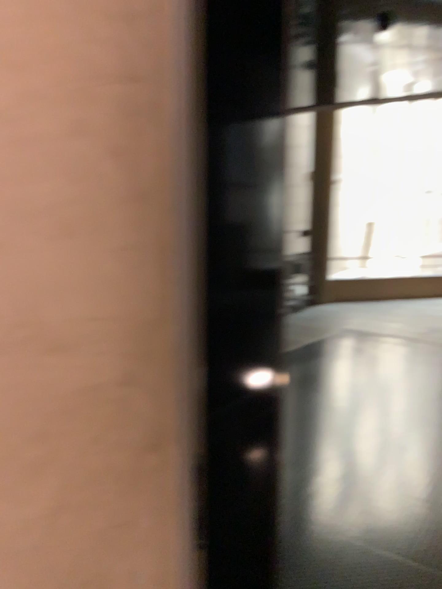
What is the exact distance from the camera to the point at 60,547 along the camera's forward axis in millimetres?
707

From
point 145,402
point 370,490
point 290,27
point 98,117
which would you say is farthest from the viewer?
point 370,490

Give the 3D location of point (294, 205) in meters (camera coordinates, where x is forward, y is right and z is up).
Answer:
(1.05, 0.15, 0.19)

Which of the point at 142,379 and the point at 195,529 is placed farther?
the point at 195,529

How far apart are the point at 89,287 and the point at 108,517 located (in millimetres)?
355

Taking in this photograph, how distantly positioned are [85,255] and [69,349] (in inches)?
5.1

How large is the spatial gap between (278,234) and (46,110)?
544 mm

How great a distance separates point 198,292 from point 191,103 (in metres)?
0.28

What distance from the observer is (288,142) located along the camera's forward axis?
1008mm

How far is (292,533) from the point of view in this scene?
2.47 metres

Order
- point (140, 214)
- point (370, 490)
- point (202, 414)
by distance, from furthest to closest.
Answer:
point (370, 490), point (202, 414), point (140, 214)

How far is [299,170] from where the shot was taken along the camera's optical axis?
1.05 metres

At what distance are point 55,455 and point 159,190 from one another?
40 cm

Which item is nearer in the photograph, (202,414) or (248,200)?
(202,414)

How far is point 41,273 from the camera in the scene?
25.0 inches

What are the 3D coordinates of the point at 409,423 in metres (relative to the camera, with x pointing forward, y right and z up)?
(3.80, 1.43, -1.00)

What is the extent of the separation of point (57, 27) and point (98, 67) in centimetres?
6

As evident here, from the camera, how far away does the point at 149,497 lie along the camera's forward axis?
2.62 feet

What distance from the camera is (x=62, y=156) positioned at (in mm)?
630

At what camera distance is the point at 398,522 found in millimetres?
2596

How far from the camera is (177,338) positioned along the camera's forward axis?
2.58 feet

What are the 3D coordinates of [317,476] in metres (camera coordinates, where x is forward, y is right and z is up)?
(3.07, 0.59, -1.13)

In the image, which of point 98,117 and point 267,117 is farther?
point 267,117
